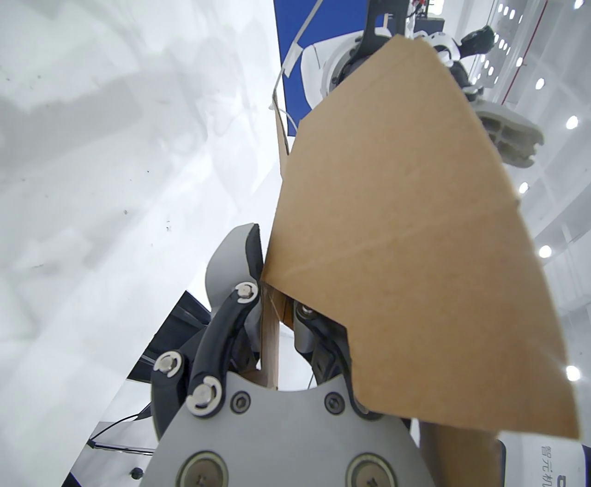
Quick one: depth of pixel (x=166, y=42)? No need to be exact. Somewhere near 8 inches.
Quick one: depth of pixel (x=177, y=243)? No need to be exact. Somewhere near 11 inches.
Quick one: depth of pixel (x=186, y=135)? No need to be exact. Somewhere near 10 inches.
Quick one: depth of pixel (x=214, y=359)? No need to be exact. Somewhere near 3 inches.
Quick one: depth of pixel (x=230, y=128)? No need to be exact. Somewhere near 13 inches.
